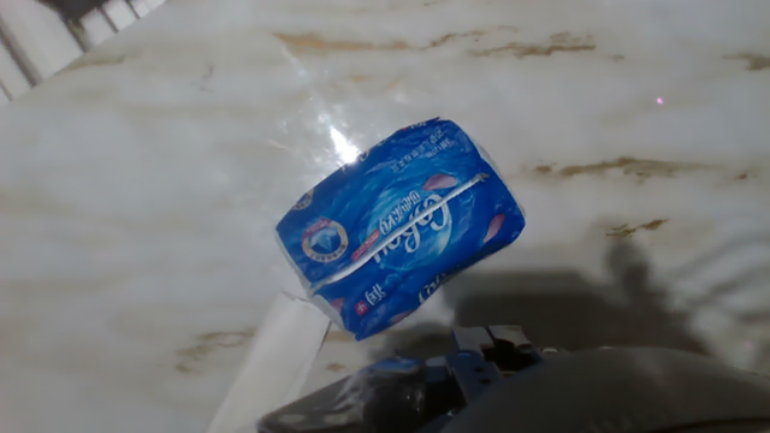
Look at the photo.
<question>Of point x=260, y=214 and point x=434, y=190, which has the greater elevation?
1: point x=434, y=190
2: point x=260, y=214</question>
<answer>1</answer>
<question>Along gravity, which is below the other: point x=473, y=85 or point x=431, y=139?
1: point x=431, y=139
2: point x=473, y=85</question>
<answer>2</answer>
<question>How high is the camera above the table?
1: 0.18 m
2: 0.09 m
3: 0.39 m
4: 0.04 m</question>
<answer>3</answer>
